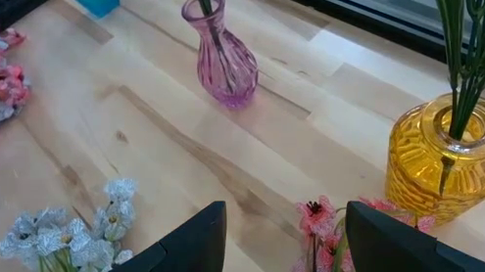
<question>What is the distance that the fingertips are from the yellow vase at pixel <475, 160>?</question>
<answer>approximately 0.124 metres</answer>
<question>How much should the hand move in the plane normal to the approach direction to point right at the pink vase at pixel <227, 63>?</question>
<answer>left 0.044 metres and up 0.039 metres</answer>
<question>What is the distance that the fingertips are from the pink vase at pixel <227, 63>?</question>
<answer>approximately 0.220 metres</answer>
